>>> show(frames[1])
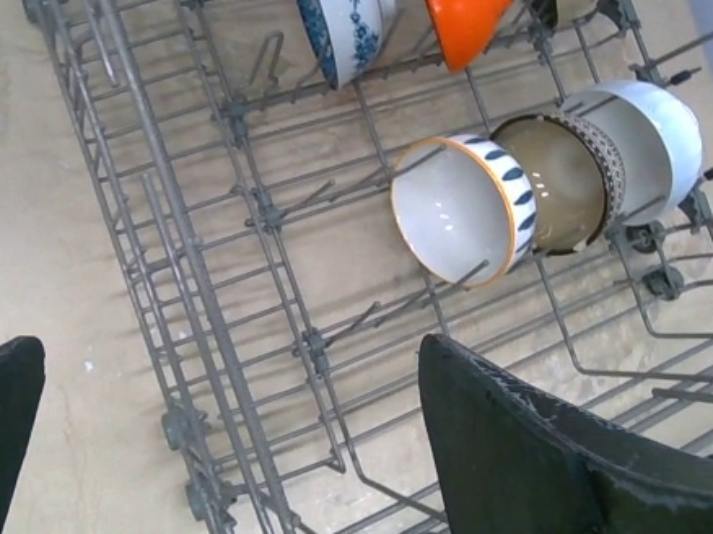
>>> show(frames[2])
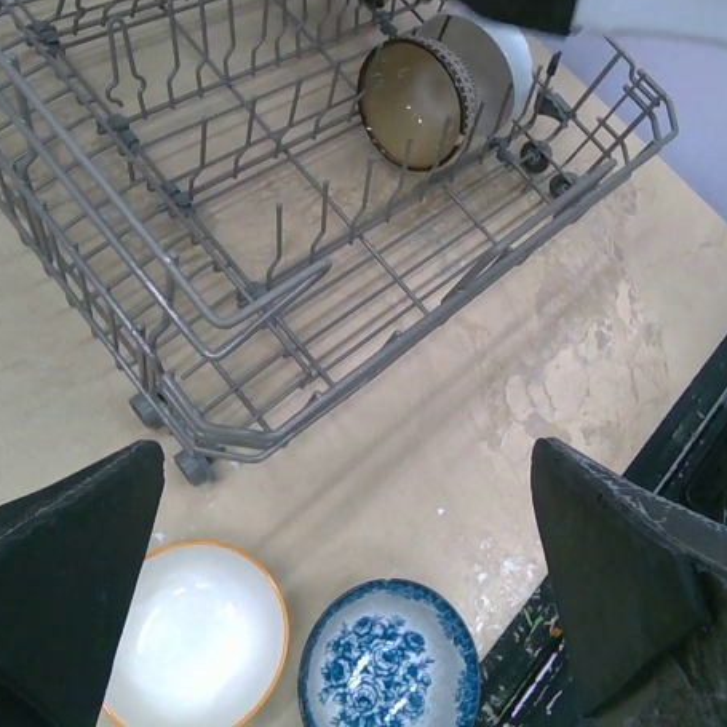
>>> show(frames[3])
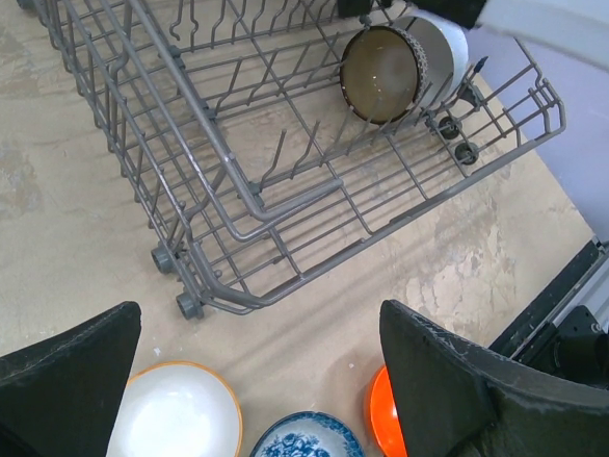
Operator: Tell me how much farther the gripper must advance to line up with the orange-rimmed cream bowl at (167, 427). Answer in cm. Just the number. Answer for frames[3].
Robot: 3.9
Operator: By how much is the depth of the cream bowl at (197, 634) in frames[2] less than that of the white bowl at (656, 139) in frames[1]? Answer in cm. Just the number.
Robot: 6.4
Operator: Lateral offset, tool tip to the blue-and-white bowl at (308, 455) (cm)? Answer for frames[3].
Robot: right 3.4
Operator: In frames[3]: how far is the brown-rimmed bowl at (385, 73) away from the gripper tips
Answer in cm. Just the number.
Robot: 43.4
